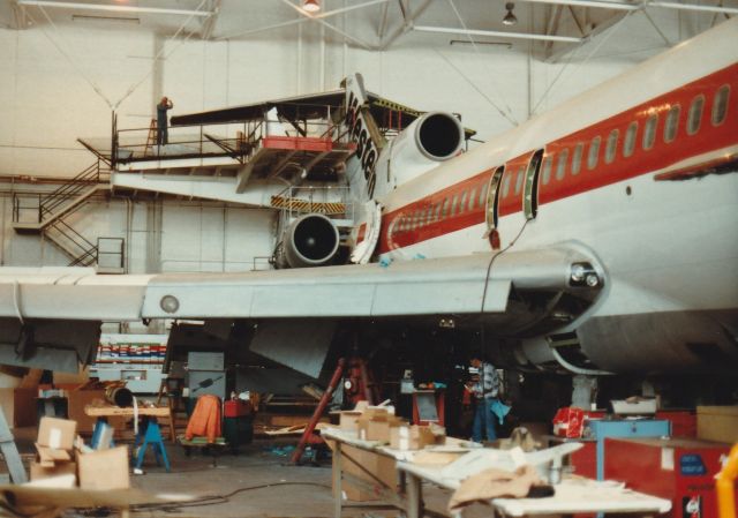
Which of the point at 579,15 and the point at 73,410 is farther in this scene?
the point at 579,15

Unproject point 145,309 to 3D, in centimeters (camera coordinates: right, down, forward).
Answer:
(-259, 59, 1095)

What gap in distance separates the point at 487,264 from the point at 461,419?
26.2 feet

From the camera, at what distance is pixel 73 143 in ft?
90.3

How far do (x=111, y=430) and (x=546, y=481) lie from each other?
3.53m

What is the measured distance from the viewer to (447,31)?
83.0 feet

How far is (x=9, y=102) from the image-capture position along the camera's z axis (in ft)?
88.1

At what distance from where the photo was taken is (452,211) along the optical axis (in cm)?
1276

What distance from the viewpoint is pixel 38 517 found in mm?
5414

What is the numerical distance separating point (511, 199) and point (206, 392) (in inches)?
201

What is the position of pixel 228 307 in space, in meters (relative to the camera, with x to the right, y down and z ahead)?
(-1.62, 0.56, 10.89)

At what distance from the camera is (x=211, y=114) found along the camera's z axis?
23.0 meters

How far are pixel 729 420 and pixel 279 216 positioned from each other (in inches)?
890

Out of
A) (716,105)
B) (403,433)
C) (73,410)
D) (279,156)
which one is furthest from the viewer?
(279,156)

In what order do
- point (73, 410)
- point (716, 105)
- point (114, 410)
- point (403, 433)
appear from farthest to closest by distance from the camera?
point (73, 410)
point (114, 410)
point (716, 105)
point (403, 433)

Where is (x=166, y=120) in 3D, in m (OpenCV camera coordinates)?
(-5.65, -3.86, 26.28)

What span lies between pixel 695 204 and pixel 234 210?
21957mm

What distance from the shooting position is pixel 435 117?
16078 mm

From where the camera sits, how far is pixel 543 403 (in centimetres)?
1470

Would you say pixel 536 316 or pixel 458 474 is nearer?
pixel 458 474

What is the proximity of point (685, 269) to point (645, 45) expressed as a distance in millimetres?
23359

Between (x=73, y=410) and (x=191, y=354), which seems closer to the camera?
(x=191, y=354)

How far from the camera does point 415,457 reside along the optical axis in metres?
6.35
